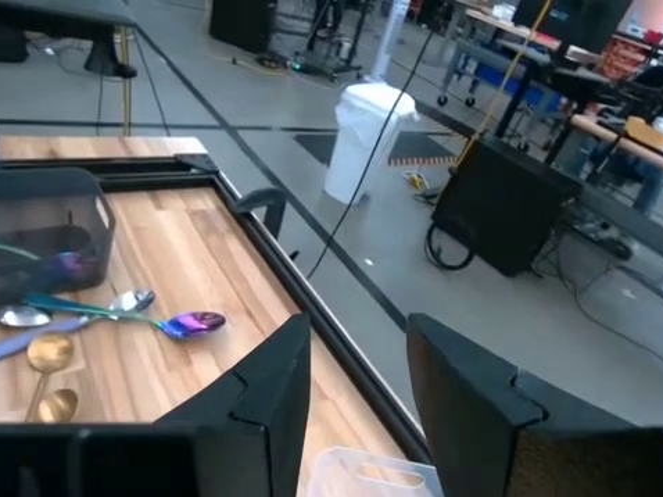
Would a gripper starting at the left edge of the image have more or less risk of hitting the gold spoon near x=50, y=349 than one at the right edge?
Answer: more
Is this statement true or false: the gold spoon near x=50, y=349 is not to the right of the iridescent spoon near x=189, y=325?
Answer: true
